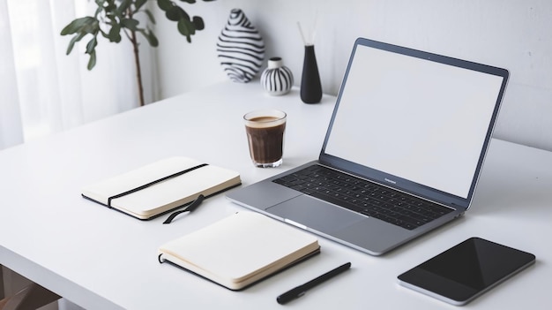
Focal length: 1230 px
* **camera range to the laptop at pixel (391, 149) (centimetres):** 169.4
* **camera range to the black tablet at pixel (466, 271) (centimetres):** 145.1
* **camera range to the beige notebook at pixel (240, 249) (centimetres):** 149.5
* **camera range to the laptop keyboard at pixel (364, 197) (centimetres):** 164.2
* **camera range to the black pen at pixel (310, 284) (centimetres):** 143.4
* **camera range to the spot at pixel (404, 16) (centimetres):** 198.1
